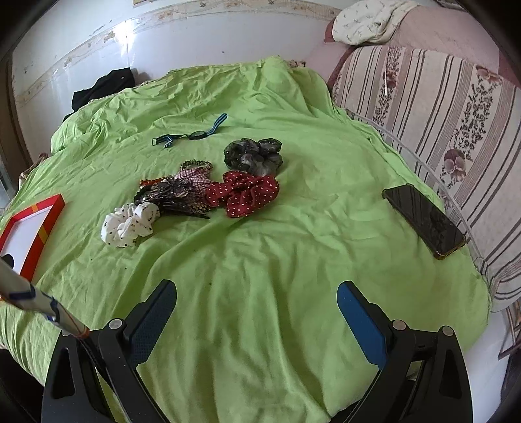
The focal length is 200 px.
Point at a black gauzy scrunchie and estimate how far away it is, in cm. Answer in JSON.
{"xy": [259, 159], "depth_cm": 29.2}
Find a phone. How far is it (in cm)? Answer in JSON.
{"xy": [422, 222], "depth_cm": 22.4}
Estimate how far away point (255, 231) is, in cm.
24.2
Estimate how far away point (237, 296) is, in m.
0.177
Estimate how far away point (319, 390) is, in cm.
11.7
